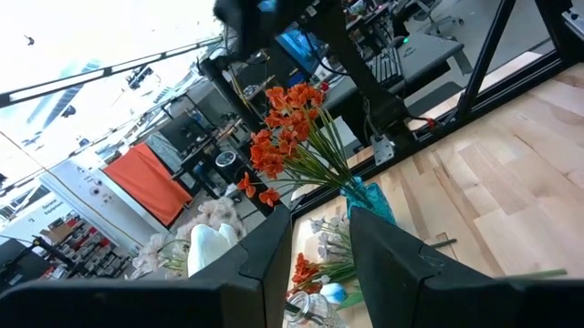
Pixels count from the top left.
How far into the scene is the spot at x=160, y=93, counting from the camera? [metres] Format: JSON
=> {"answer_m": 5.14}
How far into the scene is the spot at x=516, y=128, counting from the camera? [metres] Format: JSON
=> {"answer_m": 0.56}
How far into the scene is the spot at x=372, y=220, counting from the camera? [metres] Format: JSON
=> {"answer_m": 0.09}
